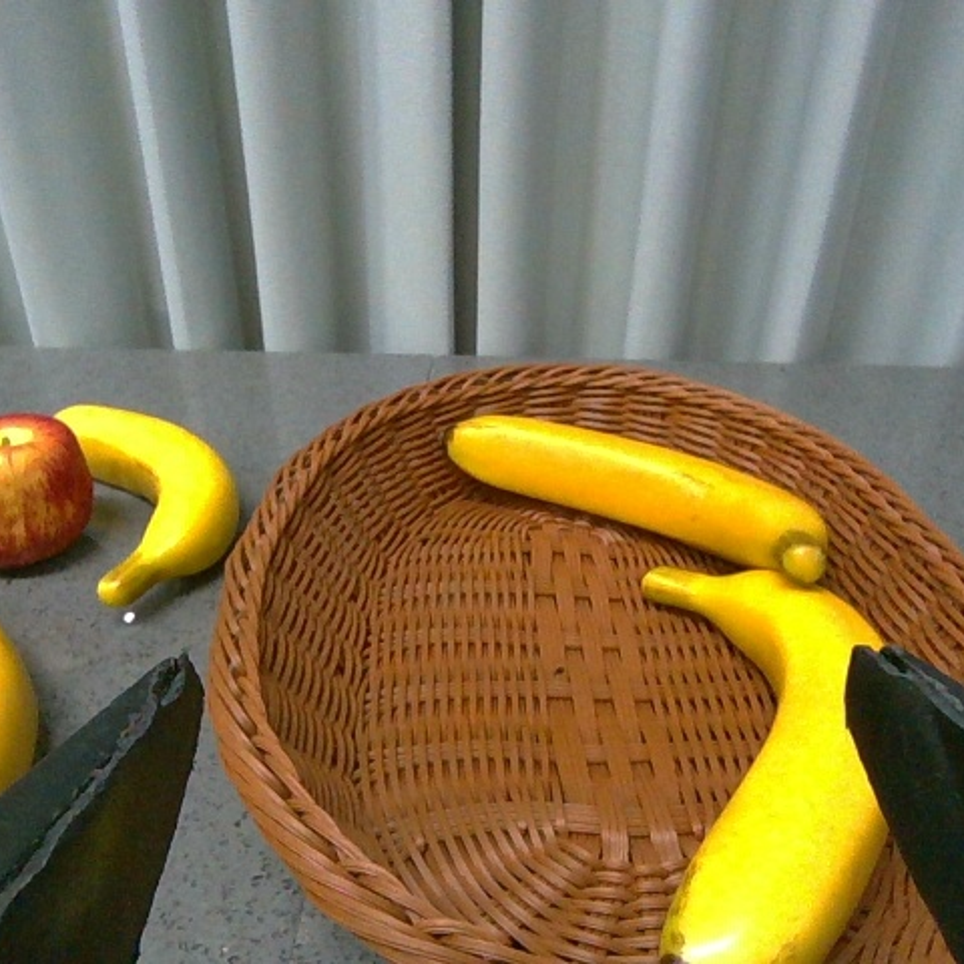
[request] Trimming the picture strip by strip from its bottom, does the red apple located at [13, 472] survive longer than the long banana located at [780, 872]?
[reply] Yes
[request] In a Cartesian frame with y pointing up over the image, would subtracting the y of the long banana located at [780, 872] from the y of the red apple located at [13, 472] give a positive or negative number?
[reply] Positive
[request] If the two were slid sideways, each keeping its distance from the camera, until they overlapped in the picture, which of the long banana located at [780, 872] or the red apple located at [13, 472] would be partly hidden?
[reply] The red apple
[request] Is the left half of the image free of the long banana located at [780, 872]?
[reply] Yes
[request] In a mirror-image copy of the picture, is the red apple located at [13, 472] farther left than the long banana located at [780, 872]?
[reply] No
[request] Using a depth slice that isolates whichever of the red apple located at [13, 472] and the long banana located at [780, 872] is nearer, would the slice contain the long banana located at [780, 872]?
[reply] Yes
